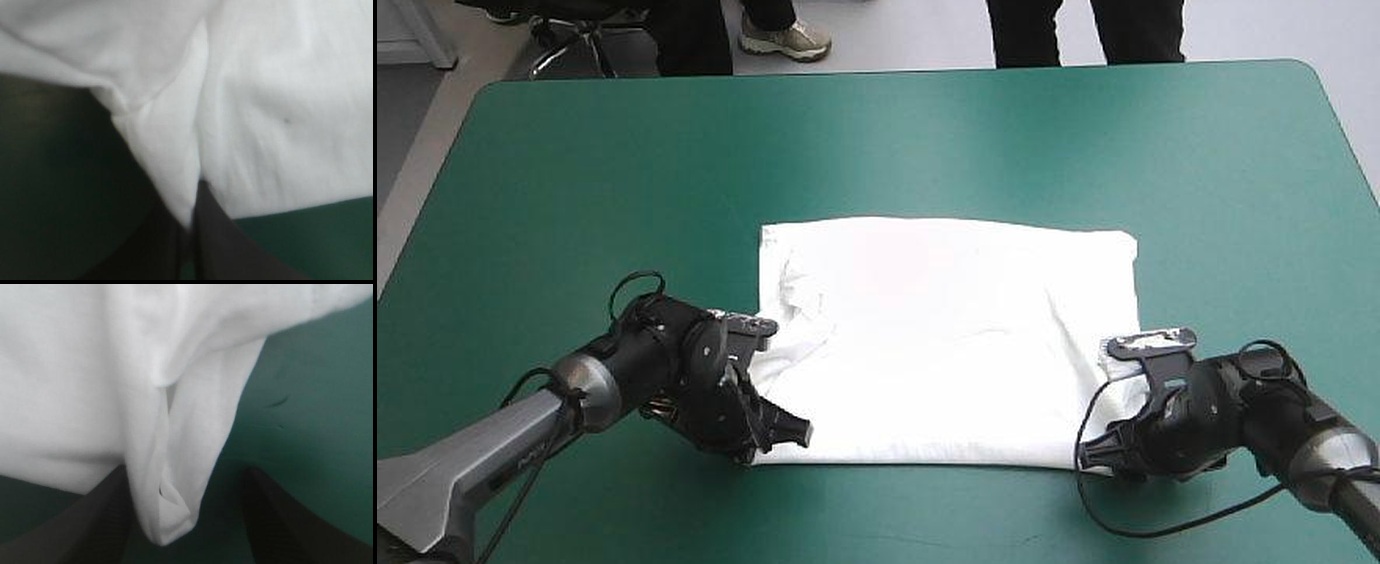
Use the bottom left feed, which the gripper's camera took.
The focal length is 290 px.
Input: How far must the fingertips go to be at the T-shirt at 174,505? Tell me briefly.
Output: Distance from the fingertips to the T-shirt at 174,505: 1.6 centimetres.
